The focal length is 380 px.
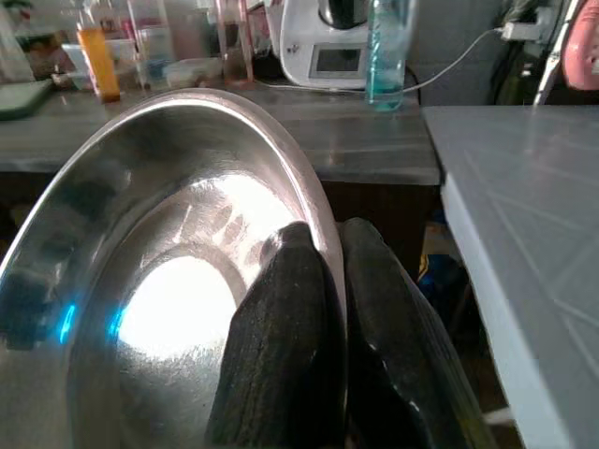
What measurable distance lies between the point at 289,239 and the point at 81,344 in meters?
0.134

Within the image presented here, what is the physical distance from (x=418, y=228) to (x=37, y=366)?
0.440m

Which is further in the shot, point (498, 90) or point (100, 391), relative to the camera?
point (498, 90)

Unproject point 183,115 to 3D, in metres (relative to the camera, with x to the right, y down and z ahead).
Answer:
(-0.040, -0.036, 0.132)

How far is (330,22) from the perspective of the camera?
0.813 m

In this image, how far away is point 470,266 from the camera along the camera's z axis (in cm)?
32.9

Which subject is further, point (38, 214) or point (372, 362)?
point (38, 214)

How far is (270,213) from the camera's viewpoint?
0.429 feet

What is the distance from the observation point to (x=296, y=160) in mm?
96

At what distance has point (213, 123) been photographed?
129mm

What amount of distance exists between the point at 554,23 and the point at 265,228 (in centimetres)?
81.7

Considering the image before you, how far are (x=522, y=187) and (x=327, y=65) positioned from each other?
20.77 inches

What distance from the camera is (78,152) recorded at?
0.503 ft

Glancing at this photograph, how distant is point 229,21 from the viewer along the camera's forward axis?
35.40 inches

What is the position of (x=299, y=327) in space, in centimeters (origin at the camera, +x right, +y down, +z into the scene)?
(0.0, 1.7, 6.0)

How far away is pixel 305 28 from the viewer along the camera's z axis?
32.53 inches

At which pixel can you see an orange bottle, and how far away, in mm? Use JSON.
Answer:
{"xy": [97, 61], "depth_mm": 825}

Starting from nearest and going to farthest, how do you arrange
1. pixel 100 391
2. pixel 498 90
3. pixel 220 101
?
pixel 220 101
pixel 100 391
pixel 498 90
